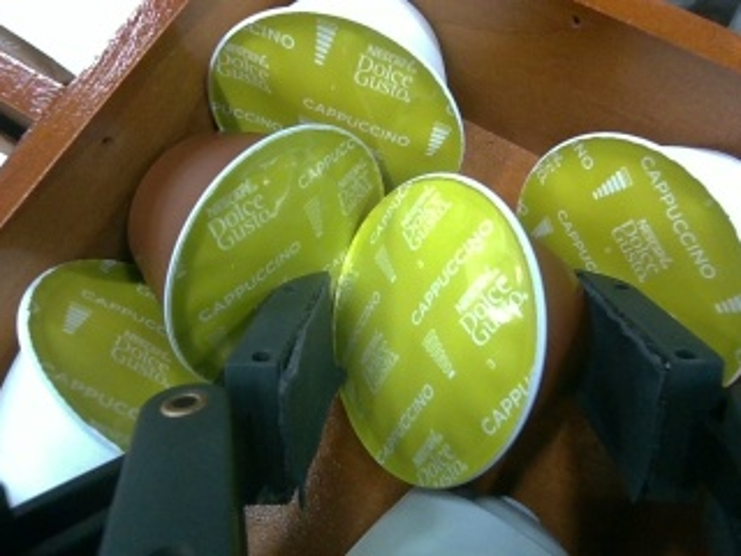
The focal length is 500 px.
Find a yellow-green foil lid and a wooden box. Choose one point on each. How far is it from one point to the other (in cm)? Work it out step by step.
Yellow-green foil lid: at (438, 300), depth: about 7.5 cm
Wooden box: at (568, 68), depth: about 10.0 cm
Gap in the image plane: about 5.3 cm
Depth gap = 10.0 - 7.5 = 2.5 cm
Distance = sqrt(gap in the image plane^2 + depth gap^2) = sqrt(5.3^2 + 2.5^2) = 5.9 cm
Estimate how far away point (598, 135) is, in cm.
8.8
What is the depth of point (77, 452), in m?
0.071
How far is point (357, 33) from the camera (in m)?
0.085
